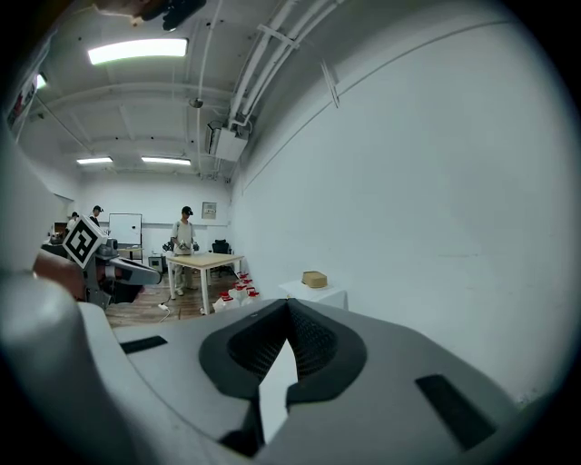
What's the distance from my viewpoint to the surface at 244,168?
~2.94 m
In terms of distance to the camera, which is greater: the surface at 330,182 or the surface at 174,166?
the surface at 174,166
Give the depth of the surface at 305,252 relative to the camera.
~1.06 m
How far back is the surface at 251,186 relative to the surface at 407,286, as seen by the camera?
~1.86 m
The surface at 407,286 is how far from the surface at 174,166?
~5.15 m
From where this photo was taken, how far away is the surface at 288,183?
~1.30 m
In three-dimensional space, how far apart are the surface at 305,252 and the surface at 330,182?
~0.54 m
